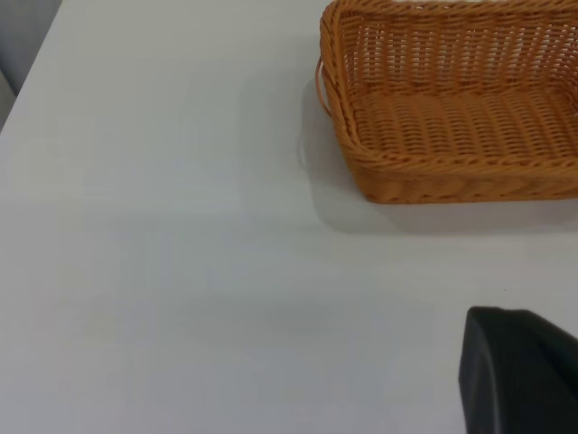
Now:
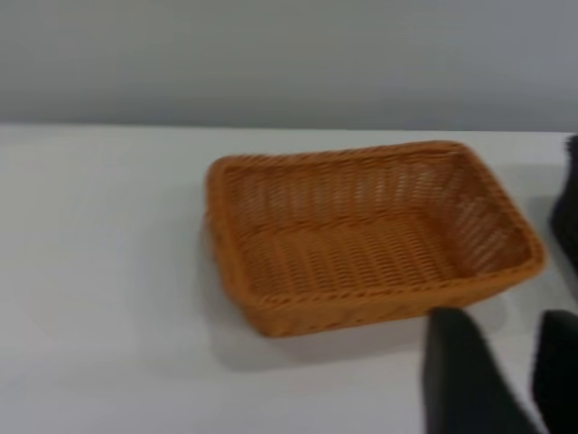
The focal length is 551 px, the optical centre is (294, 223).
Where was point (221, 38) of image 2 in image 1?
out of view
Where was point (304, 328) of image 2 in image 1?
[416, 196]
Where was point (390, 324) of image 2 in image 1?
[510, 203]
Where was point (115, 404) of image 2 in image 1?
[216, 249]
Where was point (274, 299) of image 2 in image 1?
[392, 157]
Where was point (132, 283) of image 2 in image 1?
[235, 134]
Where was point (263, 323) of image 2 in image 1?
[374, 184]
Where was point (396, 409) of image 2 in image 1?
[508, 290]
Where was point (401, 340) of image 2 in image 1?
[521, 221]
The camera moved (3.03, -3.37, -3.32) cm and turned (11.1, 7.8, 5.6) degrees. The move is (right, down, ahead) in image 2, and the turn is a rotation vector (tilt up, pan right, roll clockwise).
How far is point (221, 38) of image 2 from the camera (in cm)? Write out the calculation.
Same point in image 1: out of view, so can't triangulate
Depth by eye ≈ 70.8 cm
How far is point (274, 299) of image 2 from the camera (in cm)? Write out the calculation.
Same point in image 1: (392, 157)
Lens distortion: small
Corrected for the turn = (392, 157) rotated by (-11.1, -7.8, -5.6) degrees = (314, 259)
Shift in x = 314 - 274 = 40 px
Pixels from centre = 314 - 294 = 20 px
Depth = (focal length × move right - pixels from centre × move ahead) / shift = (551 × 3.03 - 20 × (-3.32)) / 40 = (1669.53 - (-66.4)) / 40 = 1735.93 / 40 = 43.4 cm
